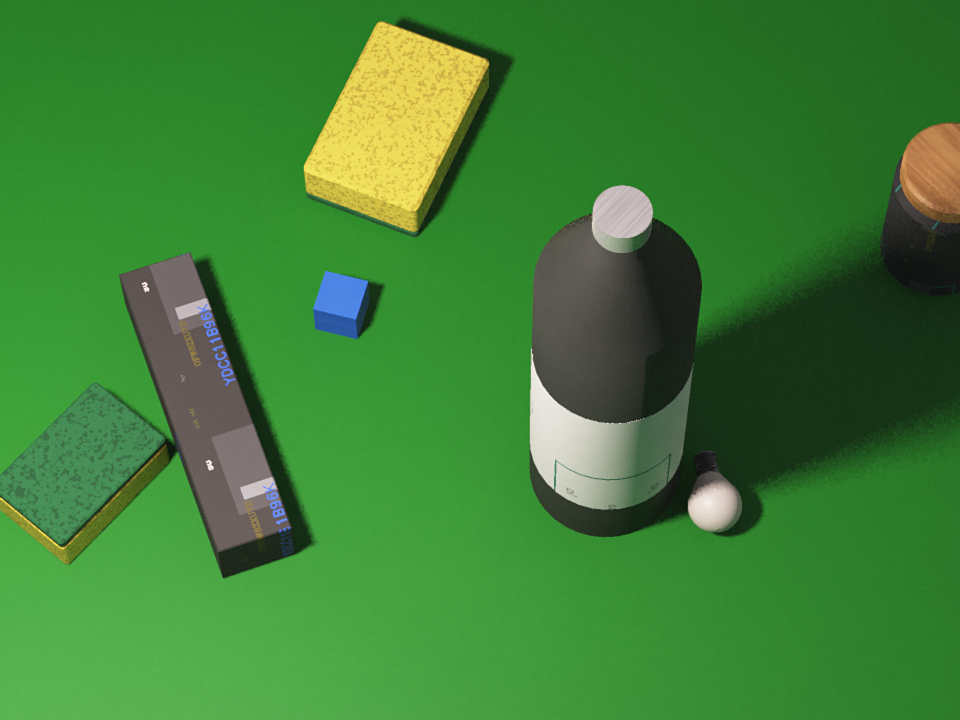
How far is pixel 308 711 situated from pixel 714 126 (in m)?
0.449

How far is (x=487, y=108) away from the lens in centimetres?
206.6

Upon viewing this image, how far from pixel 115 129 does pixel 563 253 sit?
0.436m

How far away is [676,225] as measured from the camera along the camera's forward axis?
79.89 inches

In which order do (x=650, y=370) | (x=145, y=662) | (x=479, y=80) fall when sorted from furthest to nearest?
(x=479, y=80)
(x=145, y=662)
(x=650, y=370)

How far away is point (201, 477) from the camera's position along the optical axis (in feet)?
6.277

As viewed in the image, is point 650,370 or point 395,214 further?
point 395,214

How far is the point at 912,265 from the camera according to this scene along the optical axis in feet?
6.489

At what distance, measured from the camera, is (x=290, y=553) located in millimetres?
1931

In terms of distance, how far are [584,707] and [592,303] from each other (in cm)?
28.8

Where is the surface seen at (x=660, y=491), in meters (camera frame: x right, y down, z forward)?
(0.103, 0.075, 1.911)

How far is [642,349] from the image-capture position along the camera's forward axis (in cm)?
172.9

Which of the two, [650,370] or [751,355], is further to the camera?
[751,355]

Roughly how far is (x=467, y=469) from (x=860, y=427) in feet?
0.761

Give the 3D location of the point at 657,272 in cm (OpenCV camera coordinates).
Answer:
(9.0, -4.5, 170.9)

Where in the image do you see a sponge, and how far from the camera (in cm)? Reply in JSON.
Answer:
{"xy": [81, 472], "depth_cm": 192.4}

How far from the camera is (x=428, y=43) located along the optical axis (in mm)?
2045

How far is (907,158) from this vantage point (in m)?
1.929

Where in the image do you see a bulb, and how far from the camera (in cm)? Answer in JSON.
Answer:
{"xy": [713, 496], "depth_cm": 191.7}
